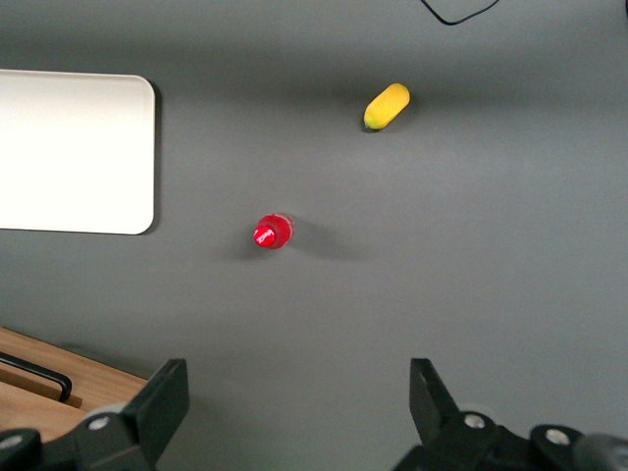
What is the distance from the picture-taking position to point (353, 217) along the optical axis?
65.5 centimetres

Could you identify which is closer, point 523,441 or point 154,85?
point 523,441

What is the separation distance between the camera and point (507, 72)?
2.092 ft

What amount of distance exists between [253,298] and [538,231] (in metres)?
0.513

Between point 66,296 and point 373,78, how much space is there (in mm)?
657

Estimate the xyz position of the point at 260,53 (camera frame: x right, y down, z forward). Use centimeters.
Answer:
(-9.8, -30.7, 63.3)

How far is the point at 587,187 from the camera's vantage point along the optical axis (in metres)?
0.653

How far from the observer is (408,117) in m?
0.642

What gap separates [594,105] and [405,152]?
33.4 cm

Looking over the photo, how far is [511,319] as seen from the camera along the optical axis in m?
0.670

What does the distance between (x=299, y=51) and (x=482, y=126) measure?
33.5 centimetres

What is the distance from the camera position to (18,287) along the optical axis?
662mm

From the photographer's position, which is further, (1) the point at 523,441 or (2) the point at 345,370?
(2) the point at 345,370

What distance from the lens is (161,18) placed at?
0.628 m

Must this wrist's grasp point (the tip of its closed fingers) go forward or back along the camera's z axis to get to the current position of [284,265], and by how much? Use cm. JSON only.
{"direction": "forward", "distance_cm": 50.6}

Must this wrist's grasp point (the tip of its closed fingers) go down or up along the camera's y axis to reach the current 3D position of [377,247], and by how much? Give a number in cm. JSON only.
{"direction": "up", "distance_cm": 3.3}

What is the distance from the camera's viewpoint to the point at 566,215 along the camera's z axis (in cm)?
65.6

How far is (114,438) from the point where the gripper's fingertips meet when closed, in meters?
0.072

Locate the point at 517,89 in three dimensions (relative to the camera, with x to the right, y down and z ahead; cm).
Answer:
(34.0, -25.0, 64.0)

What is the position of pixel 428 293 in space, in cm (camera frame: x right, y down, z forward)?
(19.3, 10.2, 66.5)

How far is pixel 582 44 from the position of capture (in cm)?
63.5

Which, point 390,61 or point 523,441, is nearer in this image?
point 523,441

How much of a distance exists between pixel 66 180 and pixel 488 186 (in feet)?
2.393

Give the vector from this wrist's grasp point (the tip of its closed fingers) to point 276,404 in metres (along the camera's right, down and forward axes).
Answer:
(-0.067, 0.252, 0.525)

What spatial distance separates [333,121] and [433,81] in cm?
18.2
